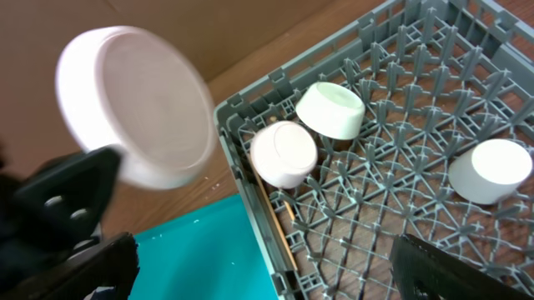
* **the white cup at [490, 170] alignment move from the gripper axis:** Right: 0.272 m and down: 0.088 m.
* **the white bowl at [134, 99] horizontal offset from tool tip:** Left: 0.118 m.
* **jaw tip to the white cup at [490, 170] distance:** 0.358 m.
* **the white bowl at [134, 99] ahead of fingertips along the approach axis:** 0.166 m.
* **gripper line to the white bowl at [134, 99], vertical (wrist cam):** Up: 0.011 m.
